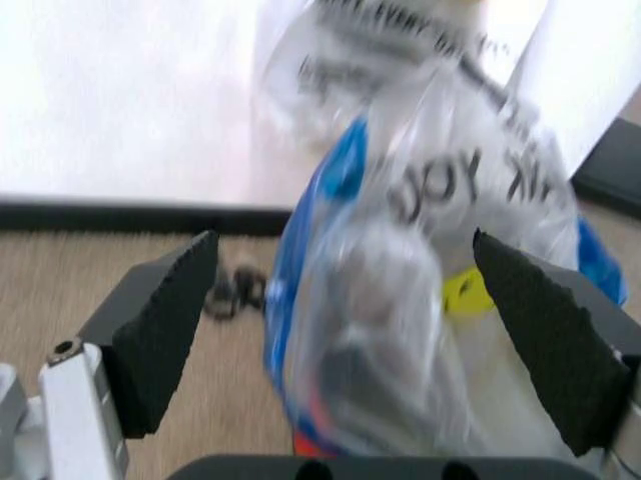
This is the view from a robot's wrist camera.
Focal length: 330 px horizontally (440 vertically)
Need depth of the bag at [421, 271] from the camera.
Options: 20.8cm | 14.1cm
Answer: 20.8cm
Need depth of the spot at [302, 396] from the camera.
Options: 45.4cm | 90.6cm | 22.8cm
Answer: 22.8cm
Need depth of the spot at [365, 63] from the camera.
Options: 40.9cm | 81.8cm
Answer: 40.9cm
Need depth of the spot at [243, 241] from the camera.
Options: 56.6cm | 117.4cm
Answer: 56.6cm
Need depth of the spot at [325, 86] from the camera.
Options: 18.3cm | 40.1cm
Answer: 40.1cm
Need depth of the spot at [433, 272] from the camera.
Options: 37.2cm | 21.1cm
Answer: 21.1cm
